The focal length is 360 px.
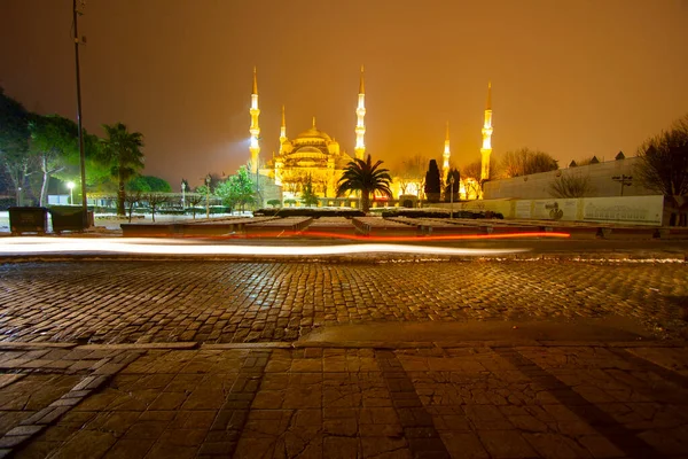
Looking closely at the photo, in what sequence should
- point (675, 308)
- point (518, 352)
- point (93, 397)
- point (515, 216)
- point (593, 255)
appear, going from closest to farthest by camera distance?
point (93, 397) → point (518, 352) → point (675, 308) → point (593, 255) → point (515, 216)

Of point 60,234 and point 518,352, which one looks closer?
point 518,352

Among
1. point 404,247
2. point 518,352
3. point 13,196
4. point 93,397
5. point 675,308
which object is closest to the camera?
point 93,397

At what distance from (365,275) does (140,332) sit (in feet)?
14.5

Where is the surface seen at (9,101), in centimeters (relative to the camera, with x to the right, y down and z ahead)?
(-2993, -1145, 3219)

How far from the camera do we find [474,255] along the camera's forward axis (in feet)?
33.9

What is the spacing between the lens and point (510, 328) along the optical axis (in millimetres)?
4395

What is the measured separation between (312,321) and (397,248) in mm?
7740

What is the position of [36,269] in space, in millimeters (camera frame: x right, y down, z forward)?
(-6848, 880, 7996)

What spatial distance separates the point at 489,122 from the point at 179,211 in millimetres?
59918

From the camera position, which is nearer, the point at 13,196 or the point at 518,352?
the point at 518,352

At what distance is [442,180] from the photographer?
70938 millimetres

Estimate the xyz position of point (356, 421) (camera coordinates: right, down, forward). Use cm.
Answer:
(8, 132, 247)

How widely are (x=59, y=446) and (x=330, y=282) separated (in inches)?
192

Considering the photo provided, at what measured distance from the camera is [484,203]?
43.0m

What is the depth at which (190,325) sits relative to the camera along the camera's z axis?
439cm

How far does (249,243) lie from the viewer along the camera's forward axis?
517 inches

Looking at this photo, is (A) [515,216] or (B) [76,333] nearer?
(B) [76,333]

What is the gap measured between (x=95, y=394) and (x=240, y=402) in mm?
1162

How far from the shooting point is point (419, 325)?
4496mm

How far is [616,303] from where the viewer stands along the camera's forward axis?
5.54m

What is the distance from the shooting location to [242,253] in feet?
34.3

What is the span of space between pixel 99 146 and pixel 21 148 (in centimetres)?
603
